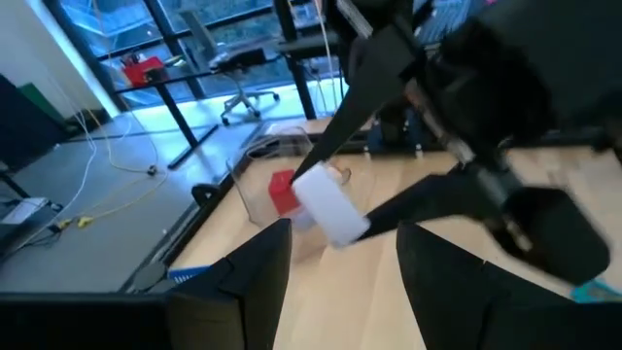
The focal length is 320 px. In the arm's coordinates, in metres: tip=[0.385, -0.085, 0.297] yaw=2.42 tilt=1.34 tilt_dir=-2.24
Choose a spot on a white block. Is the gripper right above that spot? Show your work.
White block: pixel (335, 223)
Going straight down, the gripper lands: below the picture
Offset right in the picture ≈ -0.005 m
Offset up in the picture ≈ 0.028 m
Picture right, in the arm's axes = (cos(yaw), sin(yaw)) = (cos(2.42), sin(2.42)) = (-0.751, 0.661)
Picture up, in the arm's axes = (-sin(yaw), cos(yaw)) = (-0.661, -0.751)
Move = offset right · picture right + offset up · picture up = -0.005 · (-0.751, 0.661) + 0.028 · (-0.661, -0.751) = (-0.015, -0.024) m
Target = tip + move = (0.385, -0.085) + (-0.015, -0.024) = (0.370, -0.109) m
Distance to move = √((-0.015)² + (-0.024)²) = 0.028 m
Lined up (within 0.02 m)? 0.028 ≥ 0.02, so no
